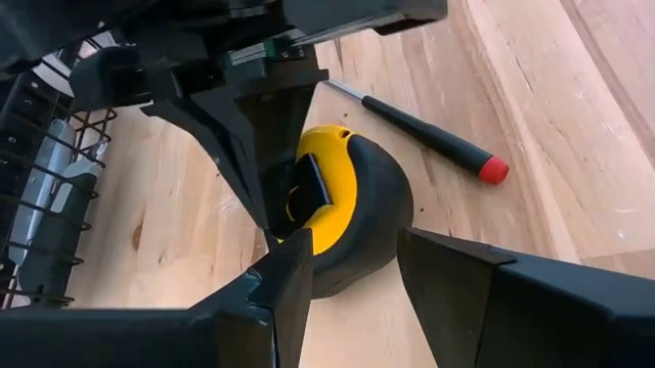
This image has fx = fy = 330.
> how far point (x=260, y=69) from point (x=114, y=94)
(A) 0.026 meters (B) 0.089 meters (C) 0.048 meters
B
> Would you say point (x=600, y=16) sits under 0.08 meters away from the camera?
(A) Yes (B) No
B
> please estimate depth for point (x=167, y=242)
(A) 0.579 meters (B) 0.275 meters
B
